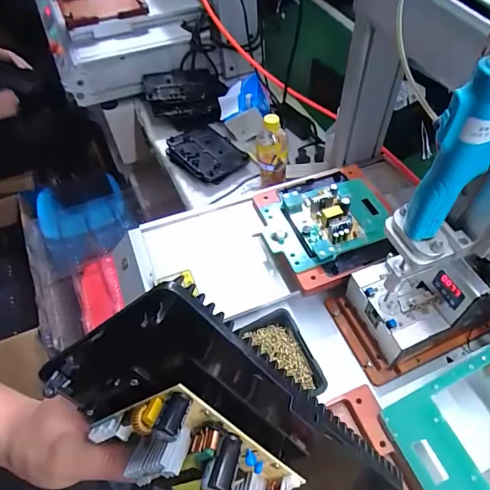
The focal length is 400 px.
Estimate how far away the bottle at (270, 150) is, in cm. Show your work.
Opposite edges: (271, 113), (271, 185)
Actual span ≈ 15.0 cm
Span in the image = 185 − 113 = 72 px
Depth = focal length × actual span ÷ span in the image = 400 × 15.0 ÷ 72 = 83.3 cm
